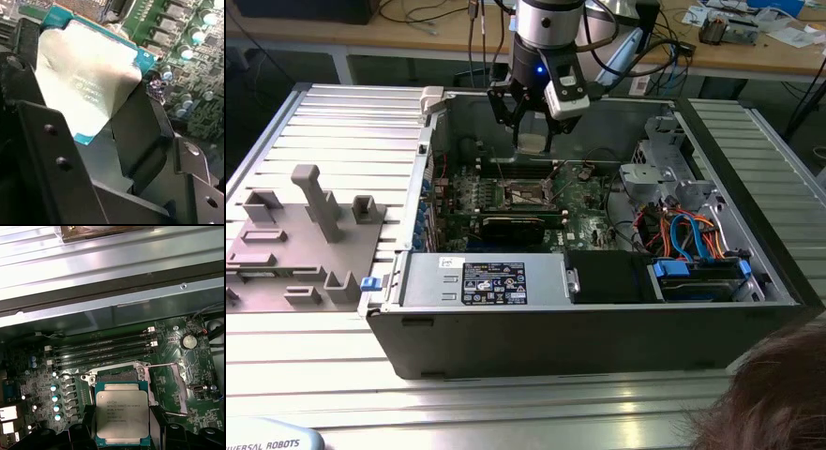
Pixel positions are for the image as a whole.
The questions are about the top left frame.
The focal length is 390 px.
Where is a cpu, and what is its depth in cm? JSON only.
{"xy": [87, 79], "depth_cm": 14.6}
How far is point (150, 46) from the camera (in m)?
0.267
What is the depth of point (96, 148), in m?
0.276
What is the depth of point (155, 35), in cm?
25.9
